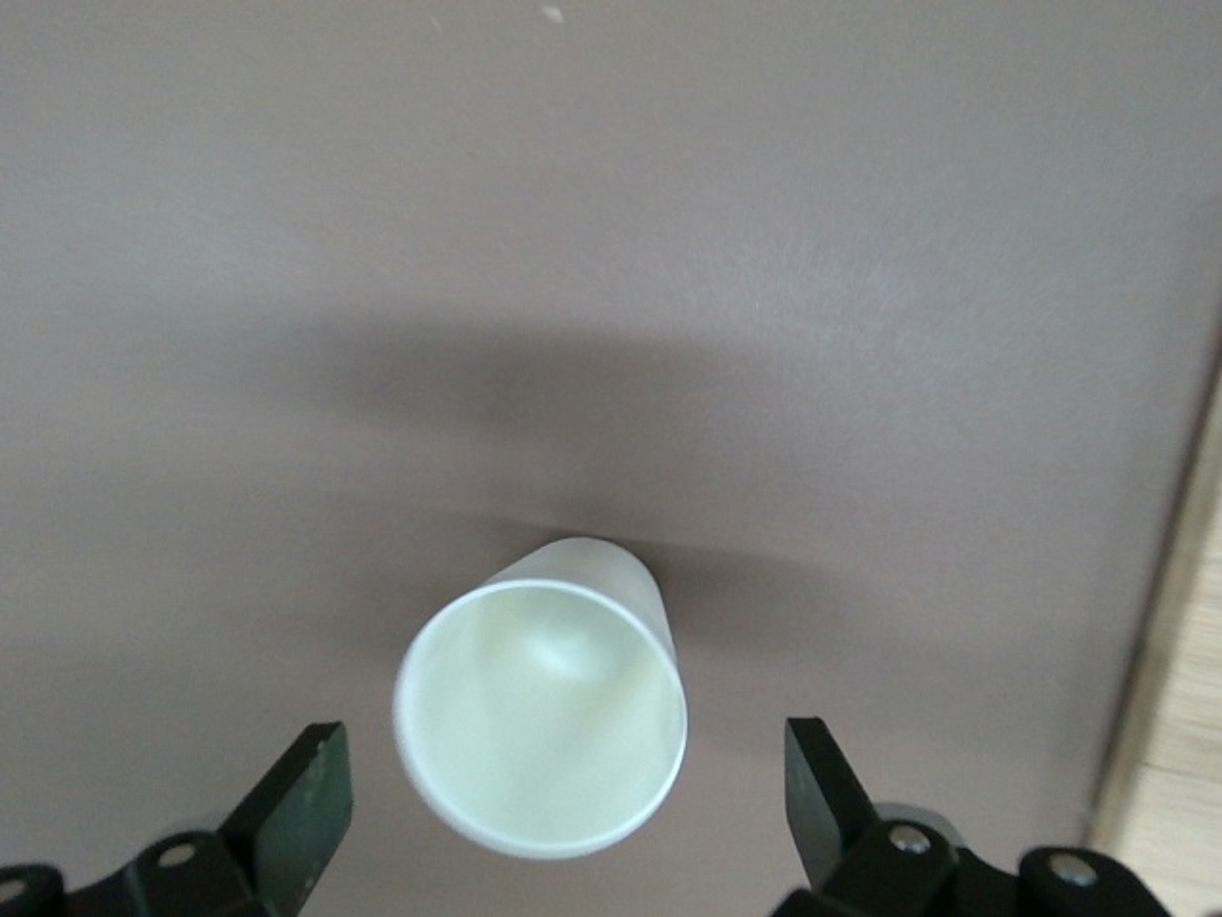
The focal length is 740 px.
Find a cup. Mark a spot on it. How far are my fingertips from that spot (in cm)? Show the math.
Where the fingertips would meet: at (566, 730), depth ≈ 16.4 cm
Cup: at (583, 654), depth ≈ 26.1 cm
Ahead = object depth − fingertip depth = 26.1 − 16.4 = 9.7 cm
Right of the fingertips ≈ -0.1 cm
Down from the fingertips ≈ 0.8 cm
Total distance = √(ahead² + right² + down²) = √(9.7² + (-0.1)² + 0.8²) = 9.7 cm
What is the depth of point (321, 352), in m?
0.262
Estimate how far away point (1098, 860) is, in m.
0.094
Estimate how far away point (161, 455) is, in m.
0.275
